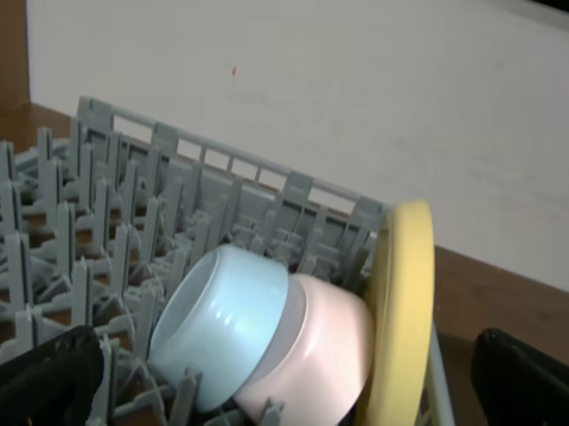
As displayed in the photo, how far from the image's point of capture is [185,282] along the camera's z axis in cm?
30.6

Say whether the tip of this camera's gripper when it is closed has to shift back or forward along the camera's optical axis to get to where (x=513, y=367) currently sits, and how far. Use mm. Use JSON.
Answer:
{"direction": "back", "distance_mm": 18}

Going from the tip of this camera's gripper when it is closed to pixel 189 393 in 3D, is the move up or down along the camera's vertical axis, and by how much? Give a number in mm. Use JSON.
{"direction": "down", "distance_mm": 74}

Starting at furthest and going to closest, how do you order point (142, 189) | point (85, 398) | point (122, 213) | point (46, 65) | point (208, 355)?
point (46, 65) → point (142, 189) → point (122, 213) → point (208, 355) → point (85, 398)

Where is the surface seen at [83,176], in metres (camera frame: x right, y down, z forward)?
(-0.241, -0.043, 0.459)

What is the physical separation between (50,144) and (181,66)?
255 millimetres

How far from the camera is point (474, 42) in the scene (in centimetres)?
52.2

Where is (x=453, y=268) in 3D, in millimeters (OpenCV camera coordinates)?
(269, 88, 613)

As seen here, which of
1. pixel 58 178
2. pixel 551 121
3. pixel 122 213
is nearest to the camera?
pixel 58 178

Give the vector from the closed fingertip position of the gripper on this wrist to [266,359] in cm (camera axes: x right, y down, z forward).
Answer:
(-1.0, 5.7, 14.4)

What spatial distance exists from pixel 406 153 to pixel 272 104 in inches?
8.76

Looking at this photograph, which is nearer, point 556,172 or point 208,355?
point 208,355

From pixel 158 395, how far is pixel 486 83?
0.558 metres

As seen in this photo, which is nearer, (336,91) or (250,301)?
(250,301)

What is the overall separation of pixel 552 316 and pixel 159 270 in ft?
1.872

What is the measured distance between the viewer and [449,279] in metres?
0.580

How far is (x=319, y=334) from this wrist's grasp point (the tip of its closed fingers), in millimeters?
160

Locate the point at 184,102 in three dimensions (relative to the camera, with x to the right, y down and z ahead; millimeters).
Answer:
(-163, -180, 626)

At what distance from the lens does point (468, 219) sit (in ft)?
2.071

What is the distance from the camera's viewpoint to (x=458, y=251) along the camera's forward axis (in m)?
0.658

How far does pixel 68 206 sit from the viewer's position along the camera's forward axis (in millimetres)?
320

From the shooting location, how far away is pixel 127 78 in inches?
24.63

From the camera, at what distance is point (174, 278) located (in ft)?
1.080

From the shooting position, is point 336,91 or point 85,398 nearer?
point 85,398

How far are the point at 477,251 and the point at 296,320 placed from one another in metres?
0.513

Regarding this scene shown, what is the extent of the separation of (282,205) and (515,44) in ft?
1.249

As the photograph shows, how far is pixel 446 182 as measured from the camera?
0.611m
